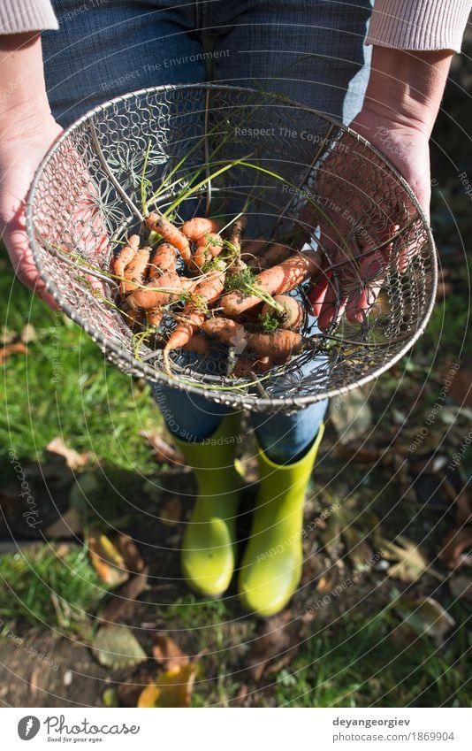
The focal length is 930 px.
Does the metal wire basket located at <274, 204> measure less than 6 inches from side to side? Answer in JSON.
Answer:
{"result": false}
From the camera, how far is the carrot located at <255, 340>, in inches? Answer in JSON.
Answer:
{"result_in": 31.3}
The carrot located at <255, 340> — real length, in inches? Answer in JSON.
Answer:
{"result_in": 3.4}
